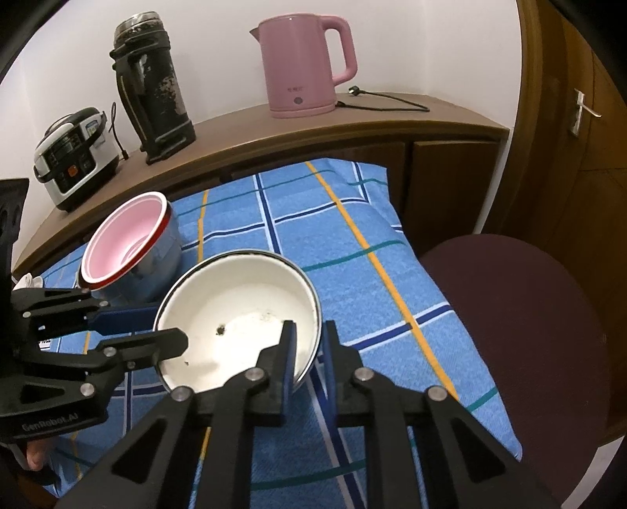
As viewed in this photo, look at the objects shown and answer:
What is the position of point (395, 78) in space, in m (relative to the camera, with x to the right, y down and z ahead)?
(0.313, -0.659, 0.593)

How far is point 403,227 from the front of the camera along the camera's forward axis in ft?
1.743

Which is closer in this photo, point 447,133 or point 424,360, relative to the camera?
point 424,360

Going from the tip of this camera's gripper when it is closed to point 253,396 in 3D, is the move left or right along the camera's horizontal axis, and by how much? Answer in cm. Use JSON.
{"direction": "left", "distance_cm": 1.9}

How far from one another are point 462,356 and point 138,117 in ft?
1.783

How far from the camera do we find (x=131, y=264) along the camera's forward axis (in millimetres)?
151

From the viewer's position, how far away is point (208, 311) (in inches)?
6.51

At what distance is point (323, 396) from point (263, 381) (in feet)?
0.243

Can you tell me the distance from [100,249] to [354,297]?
0.271 meters

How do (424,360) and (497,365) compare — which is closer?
(424,360)

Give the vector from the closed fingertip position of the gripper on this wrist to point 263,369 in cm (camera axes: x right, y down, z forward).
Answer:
(-1.6, 0.0, -4.9)

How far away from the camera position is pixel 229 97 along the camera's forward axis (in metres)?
0.556

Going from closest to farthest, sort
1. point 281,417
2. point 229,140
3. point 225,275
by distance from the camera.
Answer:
1. point 281,417
2. point 225,275
3. point 229,140

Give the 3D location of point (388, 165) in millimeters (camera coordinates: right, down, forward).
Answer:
(161, -198, 415)

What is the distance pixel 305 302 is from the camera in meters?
0.139

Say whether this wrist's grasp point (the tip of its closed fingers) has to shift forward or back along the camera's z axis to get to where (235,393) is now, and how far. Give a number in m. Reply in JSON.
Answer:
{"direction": "back", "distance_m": 0.062}

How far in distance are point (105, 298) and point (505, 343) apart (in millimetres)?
463

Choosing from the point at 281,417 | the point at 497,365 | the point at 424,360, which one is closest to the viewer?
the point at 281,417

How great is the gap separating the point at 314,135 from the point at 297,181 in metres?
0.109

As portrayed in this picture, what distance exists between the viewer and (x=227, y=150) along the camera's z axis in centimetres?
32.4

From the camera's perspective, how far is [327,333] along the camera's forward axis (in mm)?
107

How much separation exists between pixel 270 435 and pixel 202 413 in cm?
7.6

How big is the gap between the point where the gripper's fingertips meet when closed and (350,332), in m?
0.045

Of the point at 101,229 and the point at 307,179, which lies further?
the point at 307,179

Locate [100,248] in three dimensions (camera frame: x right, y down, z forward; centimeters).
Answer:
(-23.1, -2.2, 19.4)

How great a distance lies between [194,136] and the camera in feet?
1.317

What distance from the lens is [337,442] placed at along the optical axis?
0.109 meters
